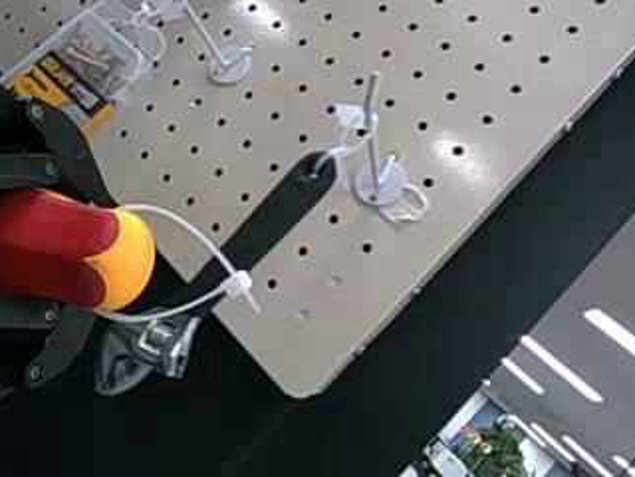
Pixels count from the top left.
Any black-handled wrench in view? Return JSON. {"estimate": true}
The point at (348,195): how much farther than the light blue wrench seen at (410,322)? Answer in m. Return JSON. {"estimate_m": null}
